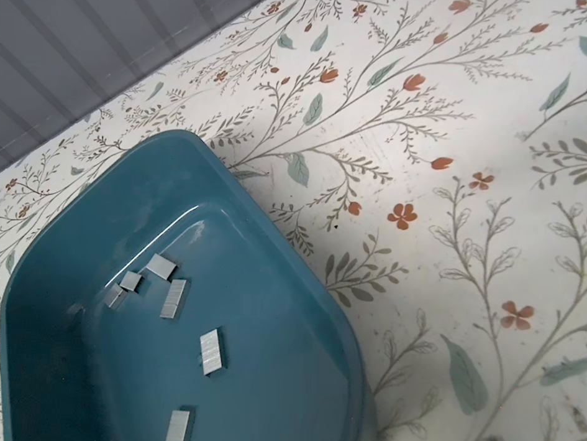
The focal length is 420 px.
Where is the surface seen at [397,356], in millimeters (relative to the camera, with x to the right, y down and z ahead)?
(51, 63, 207)

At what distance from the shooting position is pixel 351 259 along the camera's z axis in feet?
0.812

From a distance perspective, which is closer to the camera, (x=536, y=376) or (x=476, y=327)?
(x=536, y=376)

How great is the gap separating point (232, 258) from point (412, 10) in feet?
0.773

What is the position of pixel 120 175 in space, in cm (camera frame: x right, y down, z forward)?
(-12.3, -2.9, 29.1)

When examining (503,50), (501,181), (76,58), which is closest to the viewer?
(501,181)

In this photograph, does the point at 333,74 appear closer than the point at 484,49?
No

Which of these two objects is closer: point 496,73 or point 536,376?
point 536,376

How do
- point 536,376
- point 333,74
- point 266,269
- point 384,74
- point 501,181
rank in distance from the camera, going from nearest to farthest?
point 536,376 < point 501,181 < point 266,269 < point 384,74 < point 333,74

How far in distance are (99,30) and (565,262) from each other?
51.3 centimetres

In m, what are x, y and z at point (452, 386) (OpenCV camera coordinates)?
(0.072, 0.071, 0.190)

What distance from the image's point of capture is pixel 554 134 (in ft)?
0.774

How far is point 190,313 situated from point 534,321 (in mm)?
195

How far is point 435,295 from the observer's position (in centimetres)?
21.5

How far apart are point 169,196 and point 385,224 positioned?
160mm

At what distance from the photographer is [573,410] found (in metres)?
0.168

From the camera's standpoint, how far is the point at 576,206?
210 millimetres

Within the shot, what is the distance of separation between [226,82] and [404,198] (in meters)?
0.234

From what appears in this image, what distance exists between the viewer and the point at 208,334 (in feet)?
0.826

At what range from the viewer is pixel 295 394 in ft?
0.699

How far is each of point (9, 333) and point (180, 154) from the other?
0.148m

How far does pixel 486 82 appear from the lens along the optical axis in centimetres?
27.6

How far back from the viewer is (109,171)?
288 millimetres
